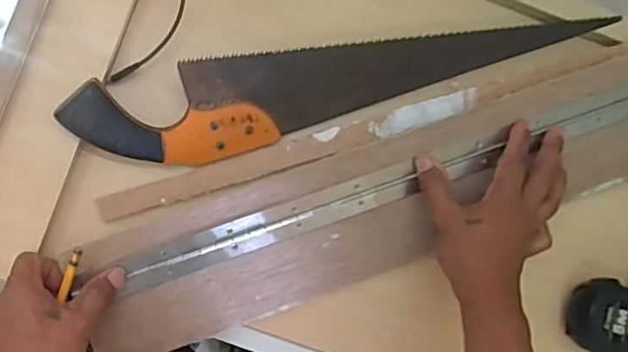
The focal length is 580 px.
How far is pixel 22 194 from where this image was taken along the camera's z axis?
47.8 centimetres

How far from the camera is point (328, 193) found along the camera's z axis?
525 mm

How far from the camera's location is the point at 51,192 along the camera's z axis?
48.5cm

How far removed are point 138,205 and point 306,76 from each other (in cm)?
19.2

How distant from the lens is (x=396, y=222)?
554mm

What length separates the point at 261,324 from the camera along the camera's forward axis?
0.532 m

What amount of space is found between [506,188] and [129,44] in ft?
1.174

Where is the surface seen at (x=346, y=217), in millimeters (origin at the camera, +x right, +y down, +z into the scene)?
(27, 37, 538)

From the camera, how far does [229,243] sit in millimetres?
504

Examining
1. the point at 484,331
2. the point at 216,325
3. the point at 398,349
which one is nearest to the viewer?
the point at 484,331

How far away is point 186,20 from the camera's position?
1.814ft

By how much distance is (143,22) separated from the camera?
0.532 meters

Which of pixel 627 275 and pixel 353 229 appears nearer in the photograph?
pixel 353 229

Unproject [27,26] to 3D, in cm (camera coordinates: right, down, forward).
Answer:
(-24.8, -13.0, 47.7)

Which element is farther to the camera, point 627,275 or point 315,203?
point 627,275

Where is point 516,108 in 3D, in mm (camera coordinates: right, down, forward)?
(184, -63, 573)

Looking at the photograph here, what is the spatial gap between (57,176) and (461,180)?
37.3 centimetres

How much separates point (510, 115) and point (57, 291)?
43.3cm

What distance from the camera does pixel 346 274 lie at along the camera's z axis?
55.3 centimetres

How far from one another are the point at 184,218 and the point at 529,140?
324mm

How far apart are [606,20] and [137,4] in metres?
0.462

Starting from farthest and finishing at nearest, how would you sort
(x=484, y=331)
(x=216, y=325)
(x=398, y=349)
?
(x=398, y=349) → (x=216, y=325) → (x=484, y=331)

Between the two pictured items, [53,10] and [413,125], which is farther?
[413,125]
